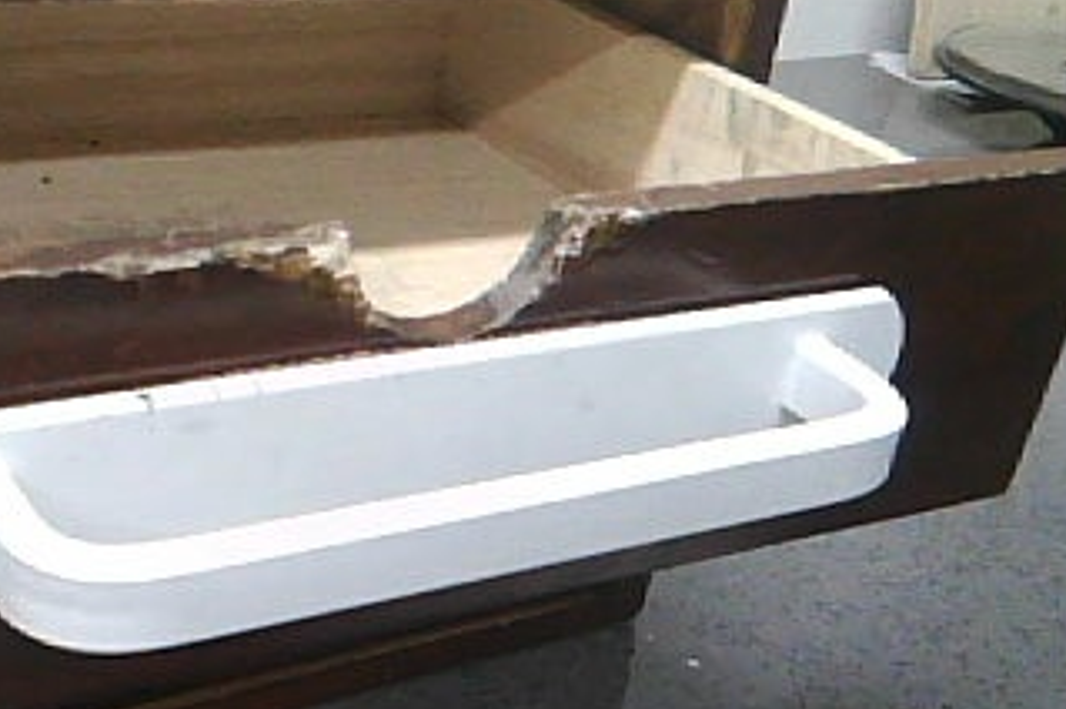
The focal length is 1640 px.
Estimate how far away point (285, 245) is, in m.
0.248
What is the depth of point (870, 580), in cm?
56.2
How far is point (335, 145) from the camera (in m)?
0.510
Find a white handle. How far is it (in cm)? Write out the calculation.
Pixel: (118, 526)
Opposite edges: (340, 362), (376, 600)
Span in pixels = √((376 − 340)² + (600 − 362)²) = 241 px
Real span ≈ 3.7 cm
Distance from the camera = focal length × real span / span in pixels = 1640 × 3.7 / 241 = 25.2 cm
